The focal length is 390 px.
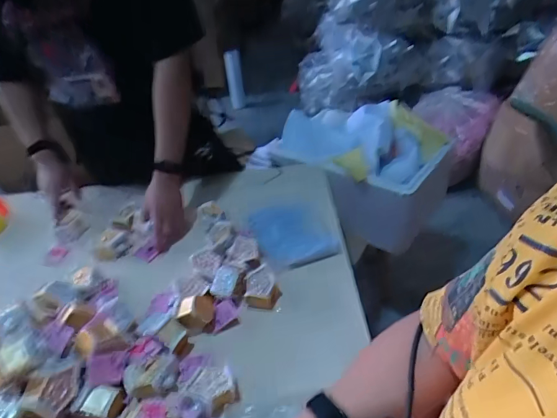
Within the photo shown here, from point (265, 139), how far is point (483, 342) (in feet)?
7.06

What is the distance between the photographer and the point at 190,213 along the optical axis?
1.06 meters

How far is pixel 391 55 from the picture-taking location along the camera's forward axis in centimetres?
257.8

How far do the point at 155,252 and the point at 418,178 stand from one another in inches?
30.24

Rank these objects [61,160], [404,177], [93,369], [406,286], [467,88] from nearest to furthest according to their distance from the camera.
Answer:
[93,369] < [61,160] < [404,177] < [406,286] < [467,88]

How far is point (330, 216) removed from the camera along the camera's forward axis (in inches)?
39.77

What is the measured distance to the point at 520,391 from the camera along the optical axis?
22.6 cm

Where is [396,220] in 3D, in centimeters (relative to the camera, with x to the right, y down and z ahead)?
(34.8, 3.4, 116.5)

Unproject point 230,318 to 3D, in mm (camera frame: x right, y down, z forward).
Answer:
(-93, 212, 761)

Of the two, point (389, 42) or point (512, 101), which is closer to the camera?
point (512, 101)

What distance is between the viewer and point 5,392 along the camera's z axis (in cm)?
58.1

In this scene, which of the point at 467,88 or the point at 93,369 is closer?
the point at 93,369

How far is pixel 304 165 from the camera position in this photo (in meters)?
1.20

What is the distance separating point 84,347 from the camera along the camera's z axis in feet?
2.06

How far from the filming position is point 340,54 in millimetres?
2643

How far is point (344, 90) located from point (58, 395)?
251.7 cm

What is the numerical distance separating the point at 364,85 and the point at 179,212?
2.07 meters

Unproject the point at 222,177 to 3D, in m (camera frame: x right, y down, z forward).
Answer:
(-0.170, -0.095, 1.191)

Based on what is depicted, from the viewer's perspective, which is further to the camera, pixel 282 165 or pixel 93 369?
pixel 282 165

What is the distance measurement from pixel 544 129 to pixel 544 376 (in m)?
1.83

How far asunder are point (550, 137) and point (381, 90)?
120.9 centimetres

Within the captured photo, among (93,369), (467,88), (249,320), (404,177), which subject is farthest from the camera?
(467,88)

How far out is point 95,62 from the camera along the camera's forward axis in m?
0.95
